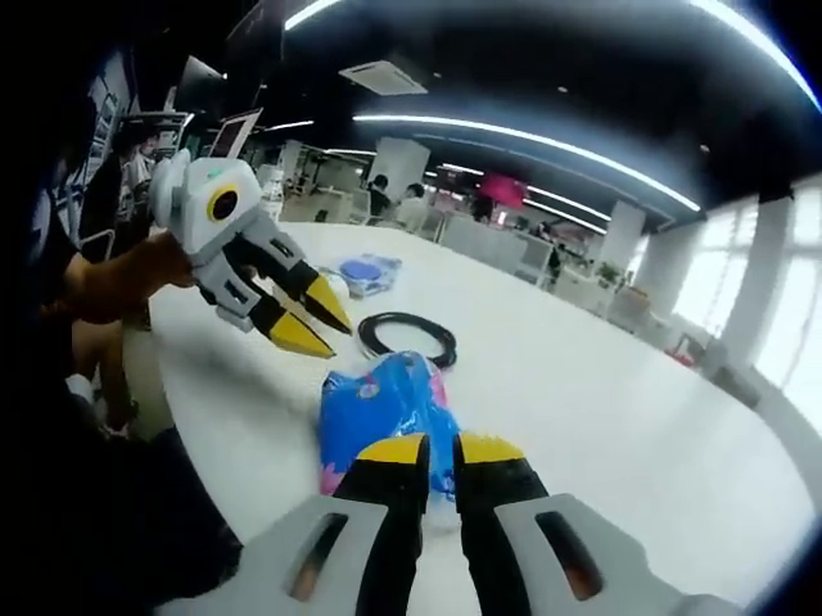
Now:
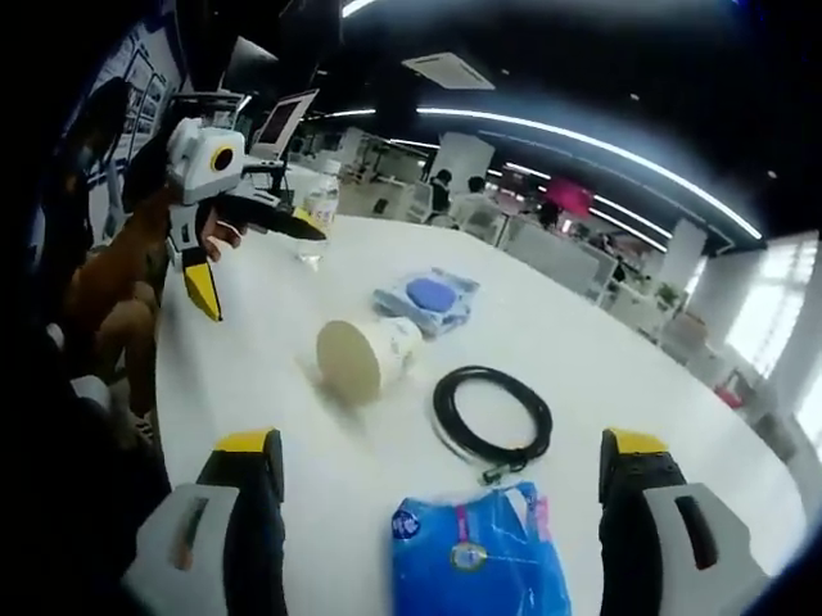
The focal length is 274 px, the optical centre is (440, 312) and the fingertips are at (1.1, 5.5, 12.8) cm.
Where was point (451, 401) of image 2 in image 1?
[372, 332]
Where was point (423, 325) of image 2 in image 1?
[351, 288]
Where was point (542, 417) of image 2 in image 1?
[448, 341]
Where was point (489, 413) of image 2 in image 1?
[405, 340]
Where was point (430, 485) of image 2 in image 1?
[350, 369]
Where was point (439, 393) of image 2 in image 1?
[363, 328]
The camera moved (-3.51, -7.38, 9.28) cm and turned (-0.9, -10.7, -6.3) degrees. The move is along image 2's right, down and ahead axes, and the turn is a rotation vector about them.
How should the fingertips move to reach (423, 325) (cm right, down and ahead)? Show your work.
Same point in image 1: (351, 288)
Lens distortion: small
With the camera's turn undone = (351, 288) rotated by (0.9, 10.7, 6.3) degrees = (408, 278)
Parallax in y = 278 − 325 = -47 px
Pixels from centre = 278 − 312 = -34 px
Depth = (focal length × move down − pixels from centre × move ahead) / parallax = (274 × (-7.38) − (-34) × 9.28) / (-47) = (-2022.12 − (-315.52)) / (-47) = -1706.6 / (-47) = 36.3 cm
Right of the camera = (x − centre x) × depth / focal length = (423 − 440) × 36.3 / 274 = -2.3 cm
Down from the camera = (y − centre y) × depth / focal length = (325 − 312) × 36.3 / 274 = 1.7 cm
From the fingertips = (right, down, depth) − fingertips = (-2.3, 1.7, 36.3) − (1.1, 5.5, 12.8) = (-3.4, -3.8, 23.5) cm
Between the fingers? no
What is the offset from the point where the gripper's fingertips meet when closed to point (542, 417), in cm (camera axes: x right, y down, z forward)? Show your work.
Same point in image 1: (448, 341)
Lens distortion: too large to triangulate
Estimated depth ≈ 26.5 cm
Right of the camera ≈ 11.0 cm
Down from the camera ≈ 11.4 cm
From the fingertips = (right, down, depth) − fingertips = (11.0, 11.4, 26.5) − (1.1, 5.5, 12.8) = (9.9, 5.9, 13.7) cm
Between the fingers? no
